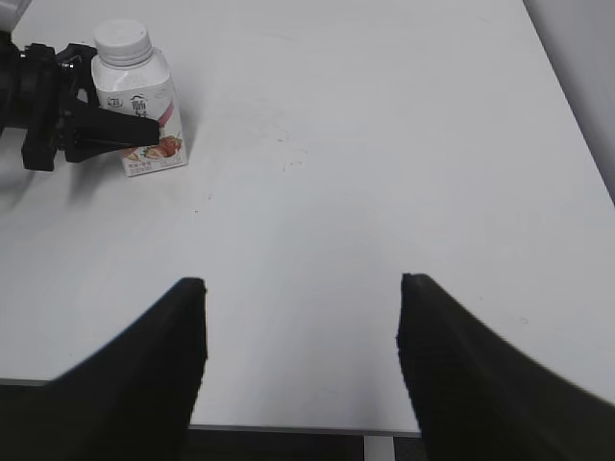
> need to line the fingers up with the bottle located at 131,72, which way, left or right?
left
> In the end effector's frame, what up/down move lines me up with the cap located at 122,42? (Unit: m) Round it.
up by 0.04
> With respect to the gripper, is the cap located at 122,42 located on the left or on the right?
left
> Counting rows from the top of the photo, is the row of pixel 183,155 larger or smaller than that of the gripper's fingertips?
smaller
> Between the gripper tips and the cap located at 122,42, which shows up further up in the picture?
the cap located at 122,42
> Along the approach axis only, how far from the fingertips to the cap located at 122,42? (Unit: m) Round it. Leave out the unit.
0.26
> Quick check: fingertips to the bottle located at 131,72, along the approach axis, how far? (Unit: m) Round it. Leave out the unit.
0.26
